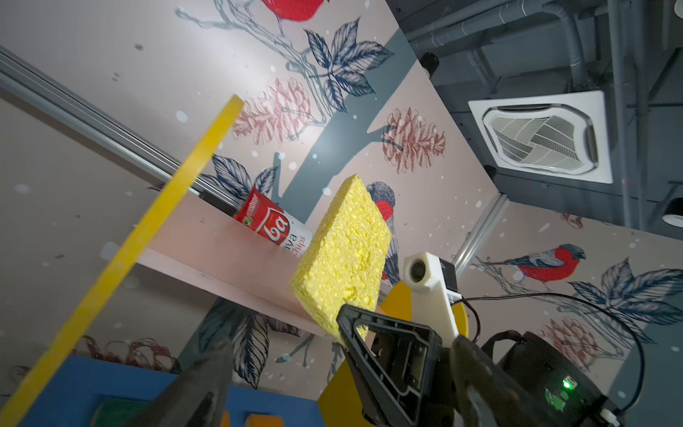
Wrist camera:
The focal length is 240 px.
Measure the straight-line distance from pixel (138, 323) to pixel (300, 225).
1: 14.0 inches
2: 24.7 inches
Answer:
1
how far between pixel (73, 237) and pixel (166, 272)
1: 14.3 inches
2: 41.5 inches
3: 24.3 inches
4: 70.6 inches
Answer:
1
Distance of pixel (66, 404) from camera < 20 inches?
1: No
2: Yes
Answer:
2
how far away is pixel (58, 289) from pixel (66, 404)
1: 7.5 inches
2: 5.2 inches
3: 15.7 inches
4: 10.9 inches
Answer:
1
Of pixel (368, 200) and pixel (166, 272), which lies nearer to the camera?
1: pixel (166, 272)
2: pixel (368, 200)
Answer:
1
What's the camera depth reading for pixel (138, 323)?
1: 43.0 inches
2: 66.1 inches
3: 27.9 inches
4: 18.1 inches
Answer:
4
